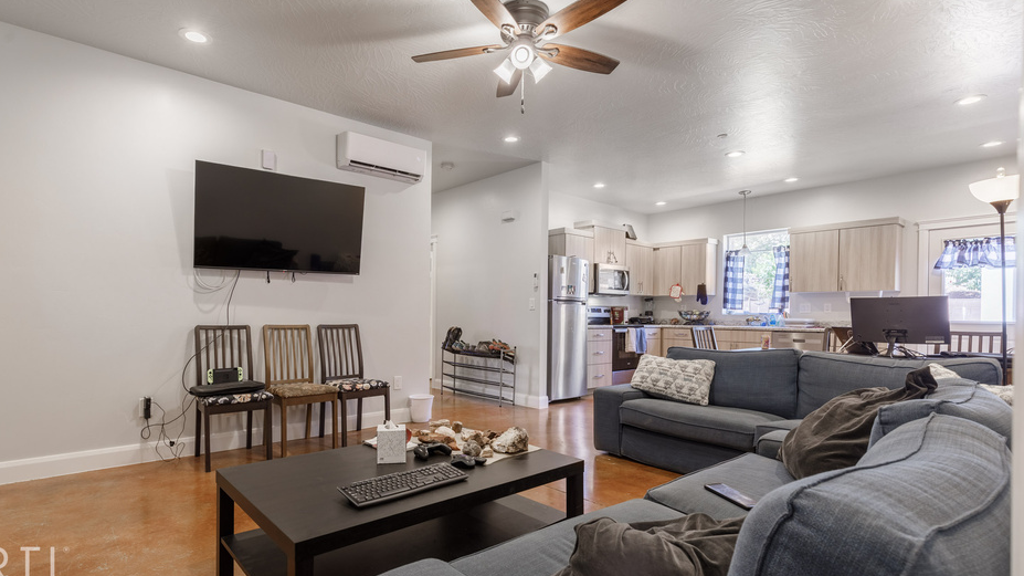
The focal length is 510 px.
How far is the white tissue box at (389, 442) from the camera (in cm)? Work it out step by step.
Edge pixels: (389, 420), (389, 463)
Physical size ≈ 17.9 cm
Apparent size = 463 - 420 = 43 px
Distance = focal length · physical size / apparent size = 510 · 17.9 / 43 = 212.3 cm
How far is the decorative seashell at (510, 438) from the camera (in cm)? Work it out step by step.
Edge pixels: (491, 443), (528, 443)
Physical size ≈ 16.5 cm
Apparent size = 528 - 491 = 37 px
Distance = focal length · physical size / apparent size = 510 · 16.5 / 37 = 227.4 cm
